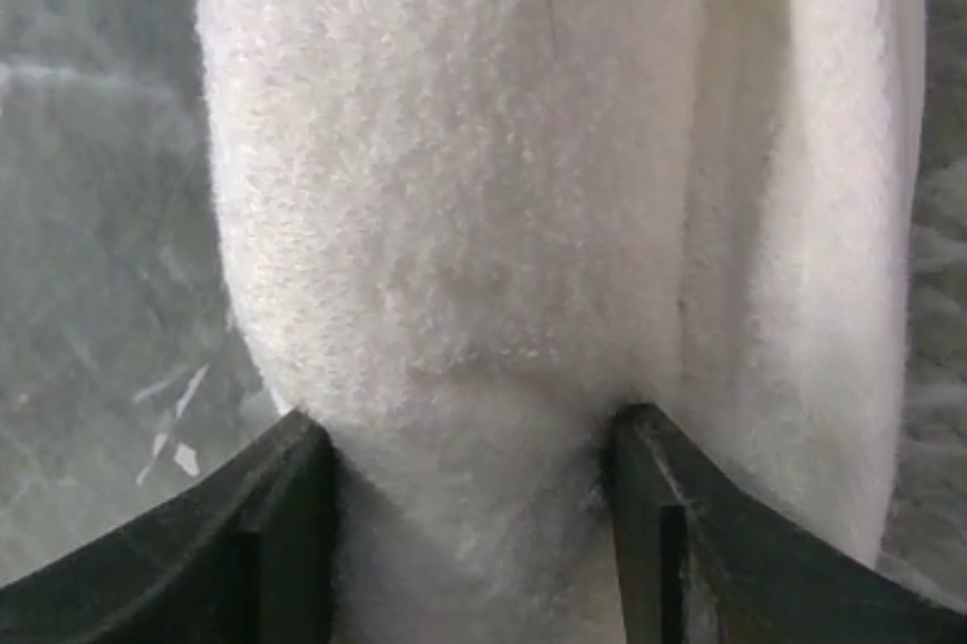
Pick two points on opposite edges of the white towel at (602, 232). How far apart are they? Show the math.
Actual size ≈ 8.1 cm
Endpoints: (220, 232), (907, 232)
Size in pixels = 907 - 220 = 687 px
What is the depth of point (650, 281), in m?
0.13
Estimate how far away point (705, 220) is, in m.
0.14
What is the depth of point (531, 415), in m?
0.13
